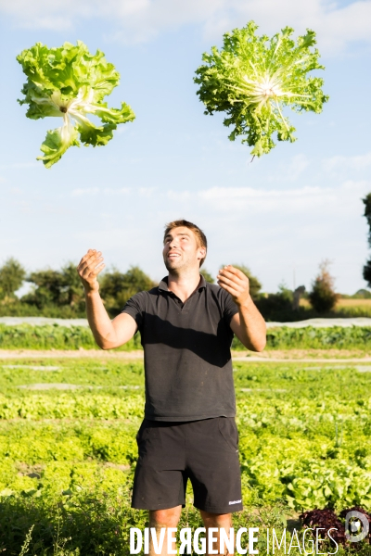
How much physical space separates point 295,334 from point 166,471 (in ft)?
72.4

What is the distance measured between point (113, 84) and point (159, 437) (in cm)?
207

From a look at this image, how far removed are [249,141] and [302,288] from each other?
36168 millimetres

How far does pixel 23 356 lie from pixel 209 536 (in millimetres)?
19145

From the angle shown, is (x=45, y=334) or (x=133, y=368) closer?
(x=133, y=368)

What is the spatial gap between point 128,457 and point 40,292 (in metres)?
32.8

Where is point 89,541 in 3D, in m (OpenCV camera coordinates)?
(-0.68, 1.88, 4.89)

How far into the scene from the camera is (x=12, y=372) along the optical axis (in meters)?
16.5

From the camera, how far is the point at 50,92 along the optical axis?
12.4ft

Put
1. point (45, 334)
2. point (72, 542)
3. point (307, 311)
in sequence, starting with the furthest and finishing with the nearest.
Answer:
point (307, 311)
point (45, 334)
point (72, 542)

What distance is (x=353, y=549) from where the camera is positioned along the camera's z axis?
5.38 metres

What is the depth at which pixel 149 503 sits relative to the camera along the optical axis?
3949mm

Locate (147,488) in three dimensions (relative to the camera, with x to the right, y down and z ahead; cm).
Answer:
(-22, 122, 397)

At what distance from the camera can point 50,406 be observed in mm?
10977

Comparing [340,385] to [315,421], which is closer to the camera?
[315,421]

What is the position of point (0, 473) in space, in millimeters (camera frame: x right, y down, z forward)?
(-1887, 2000, 6996)

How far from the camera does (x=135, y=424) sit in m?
9.75

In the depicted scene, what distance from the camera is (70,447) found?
800cm

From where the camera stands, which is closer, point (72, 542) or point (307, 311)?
point (72, 542)

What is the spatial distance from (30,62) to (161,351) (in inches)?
71.1

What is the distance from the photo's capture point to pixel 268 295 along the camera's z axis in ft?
135

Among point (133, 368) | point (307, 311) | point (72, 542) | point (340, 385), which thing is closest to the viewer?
point (72, 542)

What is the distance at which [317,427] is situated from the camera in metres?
9.27
